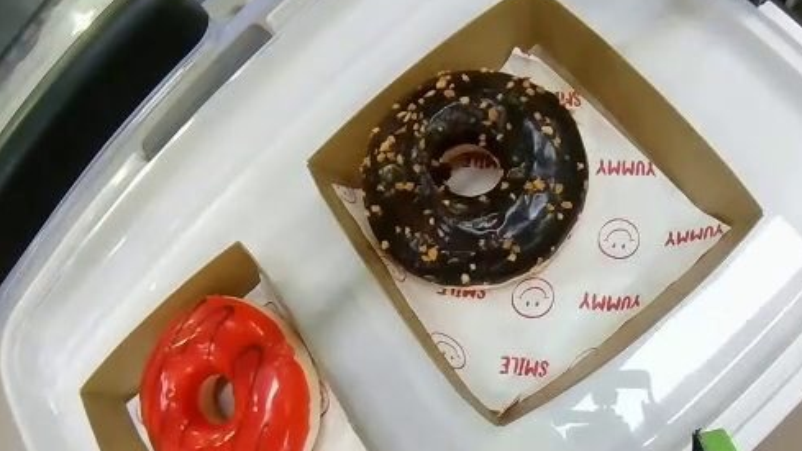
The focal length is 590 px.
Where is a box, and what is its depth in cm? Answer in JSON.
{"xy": [524, 22], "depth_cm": 24.5}
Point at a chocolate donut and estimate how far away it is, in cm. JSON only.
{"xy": [450, 238], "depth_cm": 22.4}
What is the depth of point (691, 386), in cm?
22.6
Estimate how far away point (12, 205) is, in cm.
7.4
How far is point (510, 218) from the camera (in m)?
0.222
